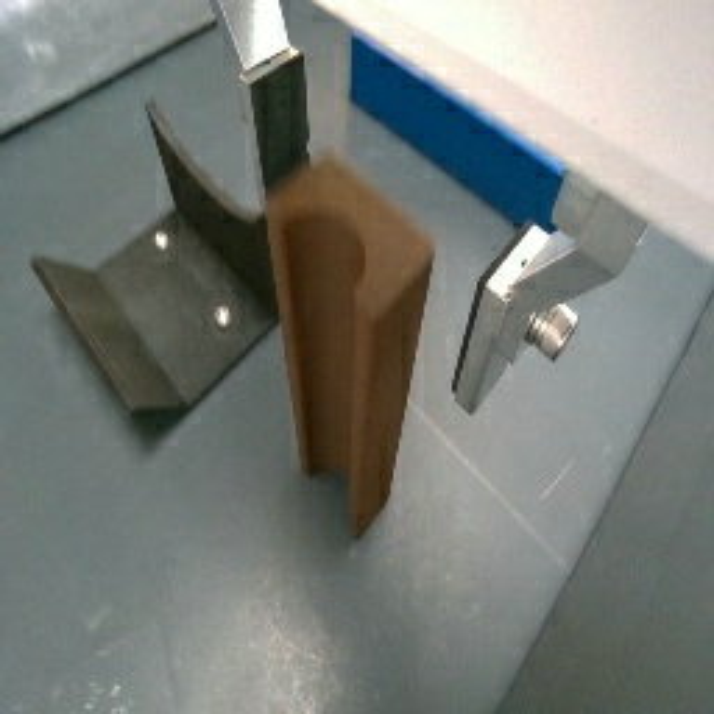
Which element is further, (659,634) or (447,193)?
(447,193)

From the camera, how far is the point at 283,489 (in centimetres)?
25.2

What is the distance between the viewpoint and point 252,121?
0.451 ft

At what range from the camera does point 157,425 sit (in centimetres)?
26.7

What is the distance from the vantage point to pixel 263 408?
0.898 feet

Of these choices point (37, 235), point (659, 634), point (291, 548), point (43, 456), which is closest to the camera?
point (659, 634)

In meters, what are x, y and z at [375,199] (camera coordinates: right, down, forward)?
(0.008, -0.037, 0.134)

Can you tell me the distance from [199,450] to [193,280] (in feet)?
0.32

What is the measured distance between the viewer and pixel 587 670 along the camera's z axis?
18.9 cm

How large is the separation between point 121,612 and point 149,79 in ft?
1.24

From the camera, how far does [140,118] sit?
0.40m

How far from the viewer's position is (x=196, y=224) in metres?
0.32

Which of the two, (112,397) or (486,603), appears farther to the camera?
(112,397)

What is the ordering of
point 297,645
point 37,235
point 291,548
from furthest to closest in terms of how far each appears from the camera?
point 37,235 > point 291,548 > point 297,645

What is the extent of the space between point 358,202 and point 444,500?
6.31 inches

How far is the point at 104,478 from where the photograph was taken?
9.94 inches

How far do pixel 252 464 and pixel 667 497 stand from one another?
0.23 metres

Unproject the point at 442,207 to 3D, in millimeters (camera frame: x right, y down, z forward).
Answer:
(76, -91, 353)

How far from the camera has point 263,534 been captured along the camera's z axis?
0.24m

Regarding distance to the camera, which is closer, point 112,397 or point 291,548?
point 291,548

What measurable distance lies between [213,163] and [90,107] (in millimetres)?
141

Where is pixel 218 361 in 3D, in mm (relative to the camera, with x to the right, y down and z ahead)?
(-84, 2, 280)

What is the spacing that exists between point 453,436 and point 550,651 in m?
0.10
